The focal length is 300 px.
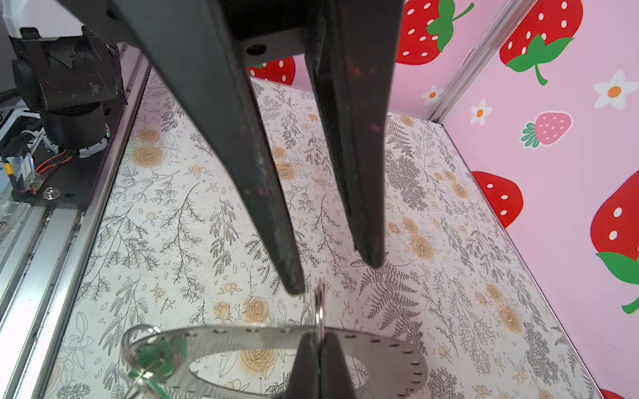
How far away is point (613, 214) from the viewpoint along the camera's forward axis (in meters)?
0.513

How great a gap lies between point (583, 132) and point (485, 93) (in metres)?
0.245

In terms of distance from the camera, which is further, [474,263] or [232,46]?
[474,263]

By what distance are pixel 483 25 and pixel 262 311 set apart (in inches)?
30.07

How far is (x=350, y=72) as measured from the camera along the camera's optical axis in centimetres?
6.4

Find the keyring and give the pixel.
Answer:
(229,340)

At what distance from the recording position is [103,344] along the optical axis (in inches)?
11.72

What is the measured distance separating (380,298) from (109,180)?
15.47 inches

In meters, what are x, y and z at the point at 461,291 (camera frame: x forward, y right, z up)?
(0.504, 0.229, -0.139)

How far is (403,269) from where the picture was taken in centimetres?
48.6

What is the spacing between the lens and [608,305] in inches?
20.18

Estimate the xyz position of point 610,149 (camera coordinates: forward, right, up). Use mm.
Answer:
(519, 502, 82)

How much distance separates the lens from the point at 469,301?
499 millimetres

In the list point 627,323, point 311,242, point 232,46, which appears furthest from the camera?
point 627,323

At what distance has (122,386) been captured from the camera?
0.286 meters

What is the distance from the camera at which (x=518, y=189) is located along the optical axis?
2.176 feet

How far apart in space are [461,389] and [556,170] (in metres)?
0.443

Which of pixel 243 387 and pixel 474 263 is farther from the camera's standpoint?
pixel 474 263
